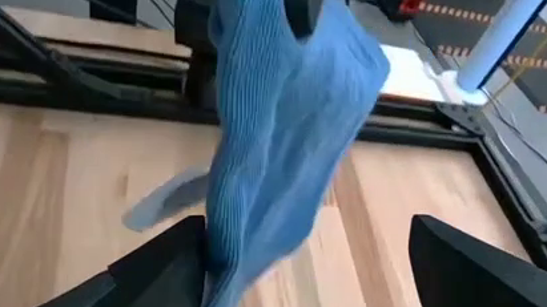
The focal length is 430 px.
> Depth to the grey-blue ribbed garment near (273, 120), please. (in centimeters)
9.2
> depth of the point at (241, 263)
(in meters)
0.100
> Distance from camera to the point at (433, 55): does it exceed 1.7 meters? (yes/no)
yes
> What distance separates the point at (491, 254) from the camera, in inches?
3.2
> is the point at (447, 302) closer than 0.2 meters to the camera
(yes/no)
yes
